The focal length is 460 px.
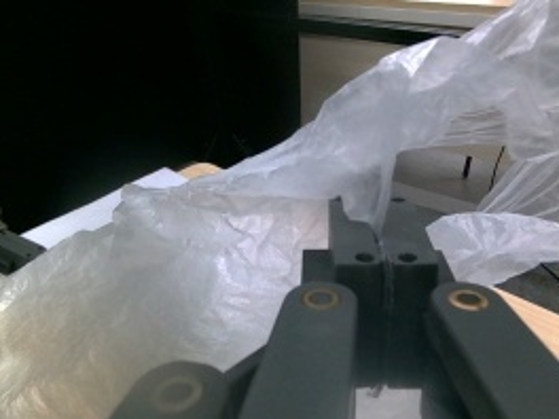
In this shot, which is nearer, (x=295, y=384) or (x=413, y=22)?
(x=295, y=384)

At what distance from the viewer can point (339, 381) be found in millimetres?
56

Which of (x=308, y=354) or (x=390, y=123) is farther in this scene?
(x=390, y=123)

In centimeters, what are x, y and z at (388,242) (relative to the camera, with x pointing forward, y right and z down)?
(9.2, 2.2, 0.7)

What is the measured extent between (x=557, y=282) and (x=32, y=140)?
1.576 meters

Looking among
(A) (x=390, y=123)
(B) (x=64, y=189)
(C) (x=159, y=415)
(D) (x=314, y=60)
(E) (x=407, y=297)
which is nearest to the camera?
(C) (x=159, y=415)

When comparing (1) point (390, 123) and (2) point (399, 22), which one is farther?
(2) point (399, 22)

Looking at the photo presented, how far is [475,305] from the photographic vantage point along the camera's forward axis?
2.73 inches

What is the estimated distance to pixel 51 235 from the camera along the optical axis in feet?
2.221

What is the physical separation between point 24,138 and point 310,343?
129.4cm

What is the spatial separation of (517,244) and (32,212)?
1.305 meters

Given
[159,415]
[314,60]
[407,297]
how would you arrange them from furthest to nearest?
[314,60] → [407,297] → [159,415]

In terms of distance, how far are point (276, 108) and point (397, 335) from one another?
1.510 metres

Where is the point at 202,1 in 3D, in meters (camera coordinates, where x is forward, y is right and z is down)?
(1.375, -0.227, -0.621)

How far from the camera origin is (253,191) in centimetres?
18.2

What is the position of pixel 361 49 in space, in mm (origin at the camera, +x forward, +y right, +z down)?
(1655, 302, -589)

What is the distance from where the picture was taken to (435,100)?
0.501 feet

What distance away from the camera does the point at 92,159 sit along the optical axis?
132.5cm

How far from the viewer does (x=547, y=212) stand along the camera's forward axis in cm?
16.4

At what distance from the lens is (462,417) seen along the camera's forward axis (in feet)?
0.204

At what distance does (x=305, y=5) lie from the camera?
1602 mm

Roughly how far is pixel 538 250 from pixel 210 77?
4.725 ft

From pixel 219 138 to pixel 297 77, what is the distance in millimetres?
371
